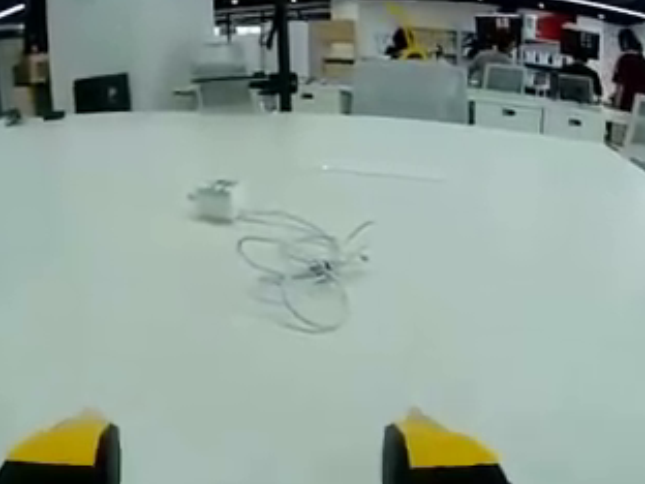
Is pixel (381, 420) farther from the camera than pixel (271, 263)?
no
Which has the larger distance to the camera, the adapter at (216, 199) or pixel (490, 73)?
pixel (490, 73)
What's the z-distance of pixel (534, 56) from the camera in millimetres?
4749mm
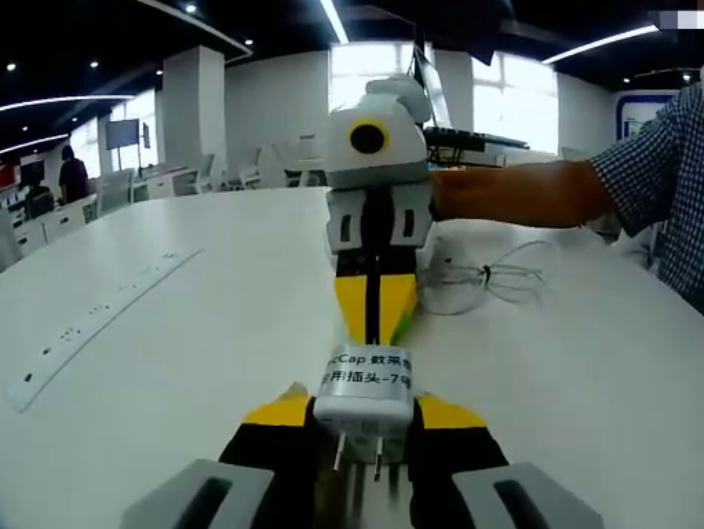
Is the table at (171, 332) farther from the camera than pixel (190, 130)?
no
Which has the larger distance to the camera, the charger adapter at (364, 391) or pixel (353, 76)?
pixel (353, 76)
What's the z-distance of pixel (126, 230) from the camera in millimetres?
481mm
